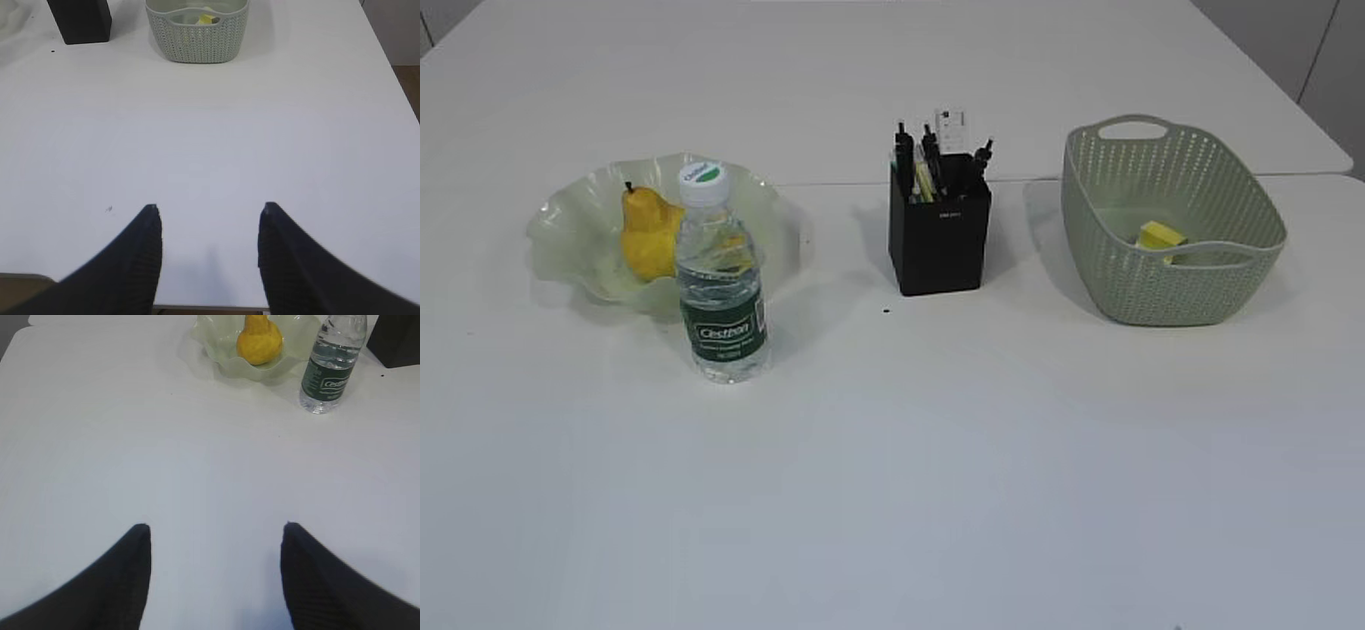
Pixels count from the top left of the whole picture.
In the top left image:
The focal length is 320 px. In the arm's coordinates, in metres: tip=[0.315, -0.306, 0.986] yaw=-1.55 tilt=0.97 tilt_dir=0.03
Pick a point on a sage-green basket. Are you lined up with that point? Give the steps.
Sage-green basket: at (197, 36)
Where the gripper would land, going straight down: (208, 290)
Gap right in the image ≈ -0.011 m
Gap up in the image ≈ 0.334 m
Image right, in the arm's axes = (cos(yaw), sin(yaw)) = (cos(-1.55), sin(-1.55)) = (0.021, -1.000)
Image up, in the arm's axes = (-sin(yaw), cos(yaw)) = (1.000, 0.021)
Move = gap right * image right + gap up * image up = -0.011 * (0.021, -1.000) + 0.334 * (1.000, 0.021) = (0.334, 0.018) m
New position = tip + move = (0.315, -0.306) + (0.334, 0.018) = (0.649, -0.288) m
Length of the move = sqrt(0.334^2 + 0.018^2) = 0.334 m
Lined up (within 0.02 m)? 0.334 >= 0.02, so no
